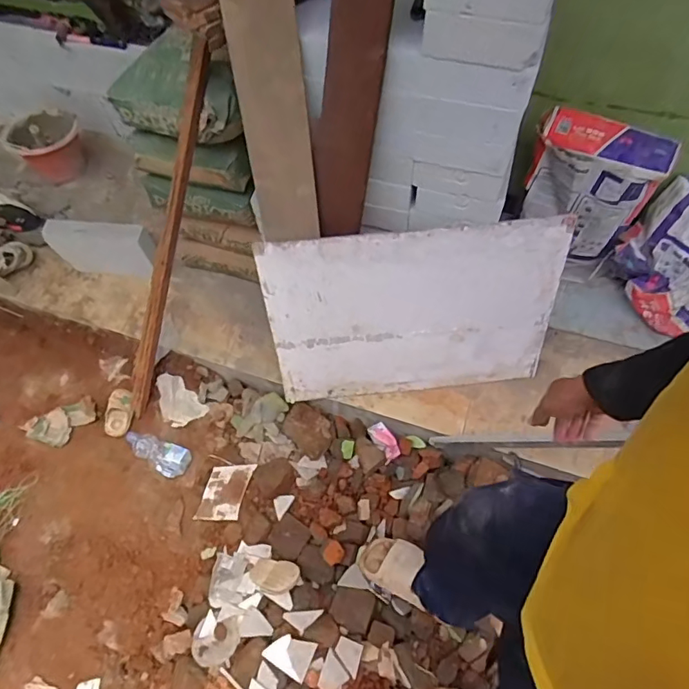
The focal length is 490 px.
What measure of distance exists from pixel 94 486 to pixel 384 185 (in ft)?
3.996

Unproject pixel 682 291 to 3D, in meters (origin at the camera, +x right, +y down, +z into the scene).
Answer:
(1.074, -0.169, 1.543)

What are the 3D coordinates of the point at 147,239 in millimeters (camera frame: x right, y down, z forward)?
(-720, -383, 1775)

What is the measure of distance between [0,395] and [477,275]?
61.81 inches

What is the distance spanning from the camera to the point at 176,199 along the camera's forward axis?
128.4 centimetres

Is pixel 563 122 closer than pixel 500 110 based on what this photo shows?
No

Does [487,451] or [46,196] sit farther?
[46,196]

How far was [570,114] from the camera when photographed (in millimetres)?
1424

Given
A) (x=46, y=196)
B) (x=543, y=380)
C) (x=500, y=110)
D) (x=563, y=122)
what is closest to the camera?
(x=500, y=110)

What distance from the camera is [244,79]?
0.945 meters

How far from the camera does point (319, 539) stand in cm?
138.7

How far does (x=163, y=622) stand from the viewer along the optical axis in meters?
1.266

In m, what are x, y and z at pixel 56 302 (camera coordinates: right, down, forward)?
(-1.058, -0.155, 1.781)

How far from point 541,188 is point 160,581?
1.669 metres

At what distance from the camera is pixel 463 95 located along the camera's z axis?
93.7 cm

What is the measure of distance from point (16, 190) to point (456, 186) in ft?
6.110

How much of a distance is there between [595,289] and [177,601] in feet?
5.460

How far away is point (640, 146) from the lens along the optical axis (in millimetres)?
1366

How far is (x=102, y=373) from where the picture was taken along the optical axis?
64.09 inches

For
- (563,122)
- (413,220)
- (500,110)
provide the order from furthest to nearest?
(563,122) → (413,220) → (500,110)

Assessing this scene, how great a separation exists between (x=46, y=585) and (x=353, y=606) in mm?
845

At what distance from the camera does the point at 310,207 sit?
112.3 centimetres
